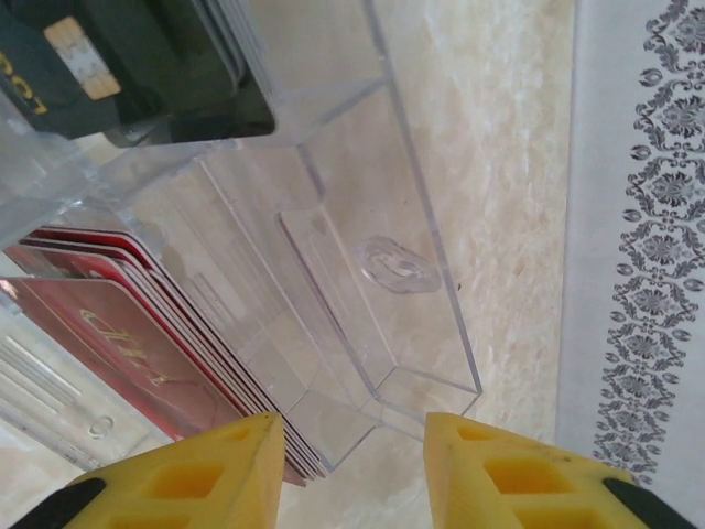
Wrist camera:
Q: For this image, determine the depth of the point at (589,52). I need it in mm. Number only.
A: 335
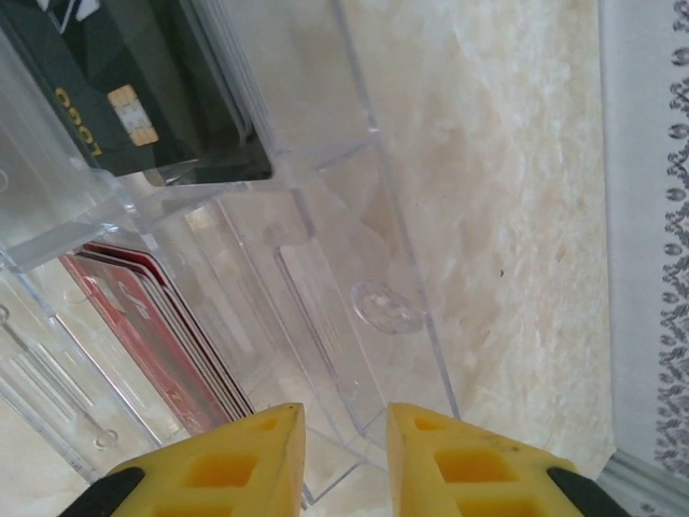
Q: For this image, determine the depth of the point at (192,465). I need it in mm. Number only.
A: 68
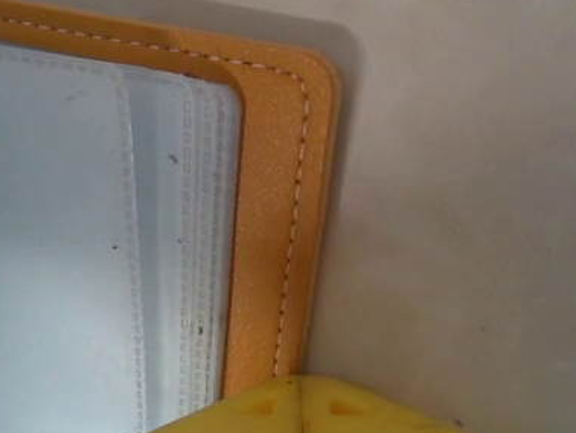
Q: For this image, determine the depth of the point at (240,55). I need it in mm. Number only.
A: 77
